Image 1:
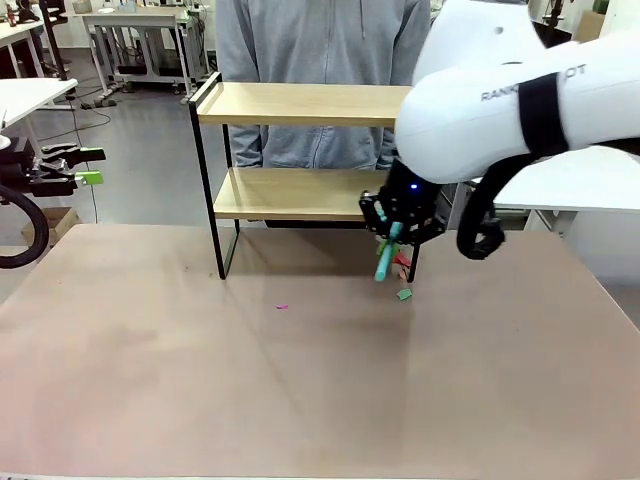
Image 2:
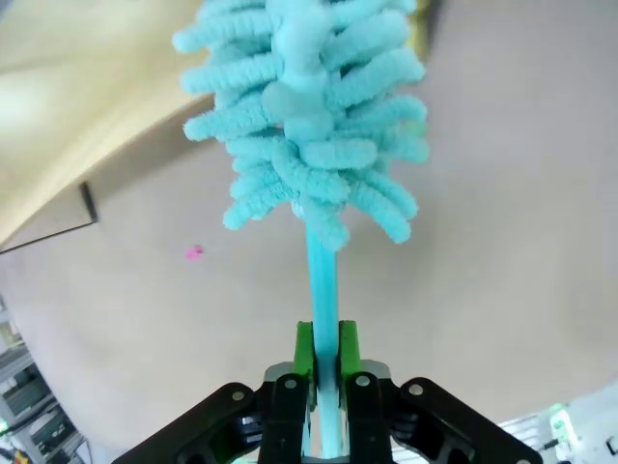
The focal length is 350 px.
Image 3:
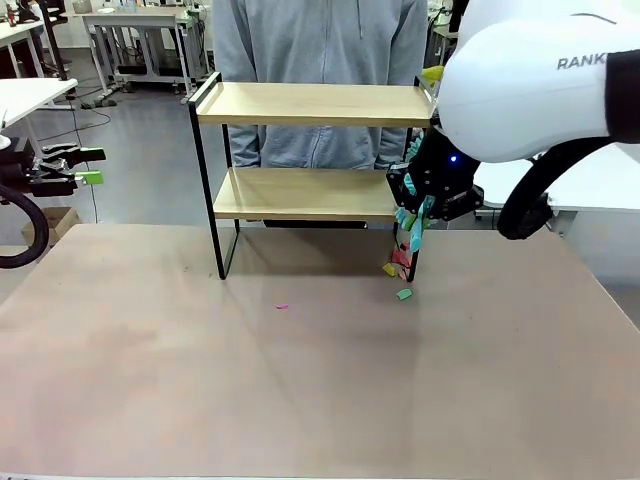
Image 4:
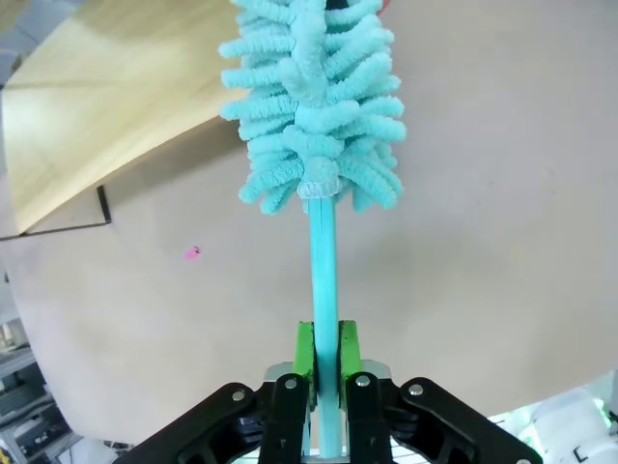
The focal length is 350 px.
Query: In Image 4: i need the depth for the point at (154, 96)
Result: 237 millimetres
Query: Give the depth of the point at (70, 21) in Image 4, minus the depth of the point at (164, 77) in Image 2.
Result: 96 millimetres
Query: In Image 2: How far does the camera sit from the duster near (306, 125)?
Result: 108 millimetres
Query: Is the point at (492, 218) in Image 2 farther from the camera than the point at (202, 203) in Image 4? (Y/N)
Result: N
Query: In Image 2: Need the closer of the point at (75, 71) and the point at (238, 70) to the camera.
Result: the point at (238, 70)
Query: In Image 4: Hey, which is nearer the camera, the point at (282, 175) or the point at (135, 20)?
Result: the point at (282, 175)
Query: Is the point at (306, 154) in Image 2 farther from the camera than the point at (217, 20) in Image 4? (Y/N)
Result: N
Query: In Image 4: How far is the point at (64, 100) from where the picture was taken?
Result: 262 millimetres
